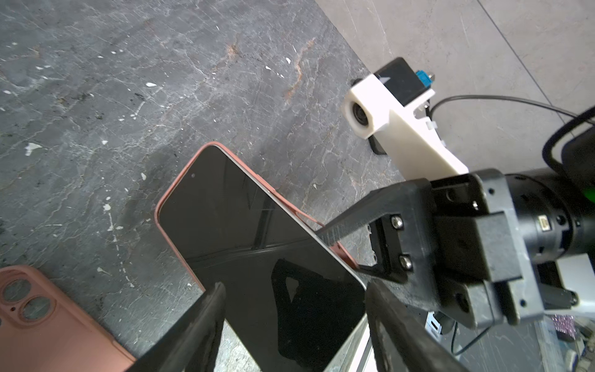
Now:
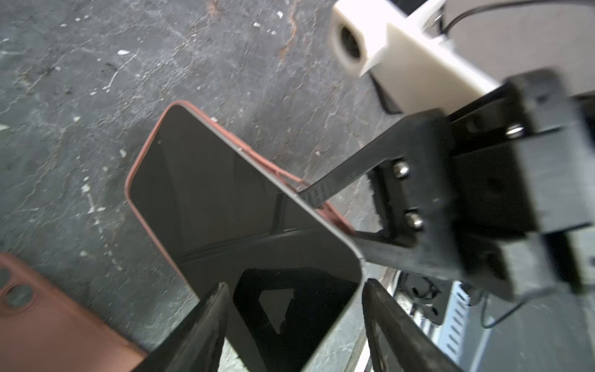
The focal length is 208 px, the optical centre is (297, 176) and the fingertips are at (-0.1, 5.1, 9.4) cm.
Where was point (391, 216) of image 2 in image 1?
[386, 255]
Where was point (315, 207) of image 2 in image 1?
[329, 245]
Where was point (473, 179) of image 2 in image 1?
[448, 237]
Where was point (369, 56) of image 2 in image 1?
[375, 129]
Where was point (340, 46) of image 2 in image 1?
[351, 114]
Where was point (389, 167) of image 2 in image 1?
[387, 218]
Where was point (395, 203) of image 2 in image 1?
[391, 246]
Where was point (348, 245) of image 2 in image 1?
[353, 276]
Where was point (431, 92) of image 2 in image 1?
[418, 161]
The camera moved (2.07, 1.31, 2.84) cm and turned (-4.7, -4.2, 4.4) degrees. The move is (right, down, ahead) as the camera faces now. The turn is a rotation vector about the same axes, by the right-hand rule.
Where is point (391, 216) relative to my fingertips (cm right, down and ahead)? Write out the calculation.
Same point in image 1: (386, 255)
Lens distortion: small, but non-square pixels can throw off triangulation
Depth by eye ≈ 11.0 cm
Right of the camera = (x − centre x) × depth ÷ focal length = (391 − 297) × 11.0 ÷ 208 = 5.0 cm
Down from the camera = (y − centre y) × depth ÷ focal length = (216 − 176) × 11.0 ÷ 208 = 2.1 cm
Offset = (right, down, depth) − fingertips = (5.0, 2.1, 11.0) − (-0.1, 5.1, 9.4) = (5.1, -3.0, 1.6) cm
Between the fingers? no
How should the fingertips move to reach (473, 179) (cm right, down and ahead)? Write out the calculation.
Same point in image 1: (448, 237)
Lens distortion: small, but non-square pixels can throw off triangulation
Depth by eye ≈ 8.1 cm
Right of the camera = (x − centre x) × depth ÷ focal length = (473 − 297) × 8.1 ÷ 208 = 6.9 cm
Down from the camera = (y − centre y) × depth ÷ focal length = (179 − 176) × 8.1 ÷ 208 = 0.1 cm
Offset = (right, down, depth) − fingertips = (6.9, 0.1, 8.1) − (-0.1, 5.1, 9.4) = (7.0, -5.0, -1.3) cm
Between the fingers? no
